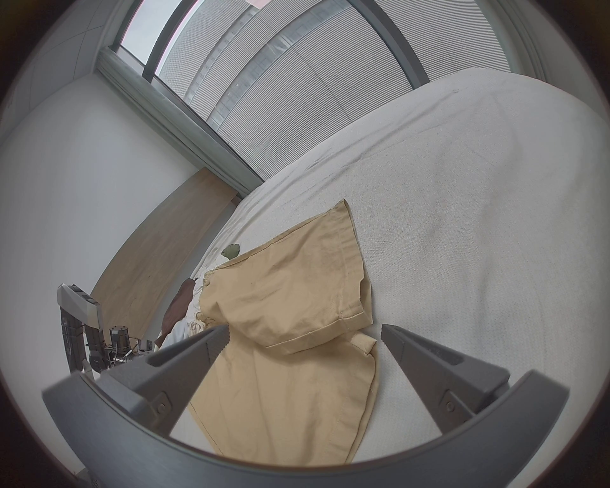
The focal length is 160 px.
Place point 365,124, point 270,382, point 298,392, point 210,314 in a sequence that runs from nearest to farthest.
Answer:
point 298,392 → point 270,382 → point 210,314 → point 365,124

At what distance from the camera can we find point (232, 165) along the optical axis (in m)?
1.198

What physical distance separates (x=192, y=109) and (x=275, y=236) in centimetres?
151.7

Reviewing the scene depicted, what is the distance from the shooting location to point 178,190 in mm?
1030

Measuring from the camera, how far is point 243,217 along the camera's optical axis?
866 millimetres

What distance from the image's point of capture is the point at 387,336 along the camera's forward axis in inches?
3.30

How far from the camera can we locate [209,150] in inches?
42.50

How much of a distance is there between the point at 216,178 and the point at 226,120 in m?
0.499

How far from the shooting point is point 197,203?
111.6 centimetres

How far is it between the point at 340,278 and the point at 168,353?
0.180 m

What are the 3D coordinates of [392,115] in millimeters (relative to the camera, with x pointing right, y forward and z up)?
(318, 454, 465)

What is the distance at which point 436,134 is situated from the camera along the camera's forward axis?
237 mm

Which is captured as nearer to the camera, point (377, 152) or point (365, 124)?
point (377, 152)

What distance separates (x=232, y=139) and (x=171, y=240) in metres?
0.911

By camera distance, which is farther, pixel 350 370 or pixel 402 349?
pixel 350 370

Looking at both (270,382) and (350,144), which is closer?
(270,382)

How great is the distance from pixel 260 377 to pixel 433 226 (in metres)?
0.286

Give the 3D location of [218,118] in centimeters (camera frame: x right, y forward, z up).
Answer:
(-68.6, 102.6, 100.8)

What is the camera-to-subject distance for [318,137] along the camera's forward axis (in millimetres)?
1021

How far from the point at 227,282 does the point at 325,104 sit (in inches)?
45.02

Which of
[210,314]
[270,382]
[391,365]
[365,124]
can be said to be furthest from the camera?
[365,124]

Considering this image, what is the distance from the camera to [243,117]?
100.6cm

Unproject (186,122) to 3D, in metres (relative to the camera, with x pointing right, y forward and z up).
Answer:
(-0.902, 0.912, 0.932)
